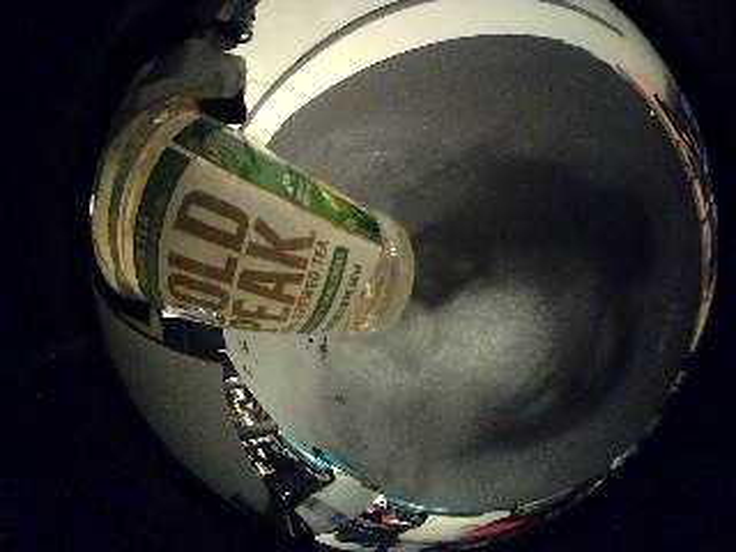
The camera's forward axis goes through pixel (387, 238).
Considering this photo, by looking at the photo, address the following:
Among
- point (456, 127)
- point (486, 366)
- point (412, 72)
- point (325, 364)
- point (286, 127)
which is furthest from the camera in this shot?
point (286, 127)

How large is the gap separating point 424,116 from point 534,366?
1.023 feet

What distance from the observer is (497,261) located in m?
0.132

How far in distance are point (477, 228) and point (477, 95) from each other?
0.682 feet

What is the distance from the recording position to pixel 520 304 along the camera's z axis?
0.113 meters

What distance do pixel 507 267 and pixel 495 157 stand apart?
0.113m

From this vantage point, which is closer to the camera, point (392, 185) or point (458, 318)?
point (458, 318)

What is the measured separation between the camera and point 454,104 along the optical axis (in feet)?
0.685

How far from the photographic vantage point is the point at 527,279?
11.7 centimetres

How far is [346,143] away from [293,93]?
55.4 centimetres

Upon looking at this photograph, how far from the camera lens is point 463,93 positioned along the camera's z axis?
8.30 inches

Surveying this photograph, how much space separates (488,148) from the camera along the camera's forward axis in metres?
0.167

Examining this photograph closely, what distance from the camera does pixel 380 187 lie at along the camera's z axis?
8.19 inches

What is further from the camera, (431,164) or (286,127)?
(286,127)

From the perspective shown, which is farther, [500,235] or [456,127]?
[456,127]

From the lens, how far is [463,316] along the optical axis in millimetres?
129

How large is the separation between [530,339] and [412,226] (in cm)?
14.4

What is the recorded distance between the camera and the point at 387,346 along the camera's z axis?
0.144 m

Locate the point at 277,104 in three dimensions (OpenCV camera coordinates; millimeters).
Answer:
(-528, -543, 530)

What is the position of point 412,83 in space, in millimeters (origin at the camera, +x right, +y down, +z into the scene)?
(23, -283, 270)

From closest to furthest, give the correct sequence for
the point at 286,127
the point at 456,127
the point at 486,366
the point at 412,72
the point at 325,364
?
the point at 486,366, the point at 325,364, the point at 456,127, the point at 412,72, the point at 286,127

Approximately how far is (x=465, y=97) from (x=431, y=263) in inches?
9.44

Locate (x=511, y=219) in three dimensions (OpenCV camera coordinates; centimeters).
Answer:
(9.6, -1.1, 13.7)
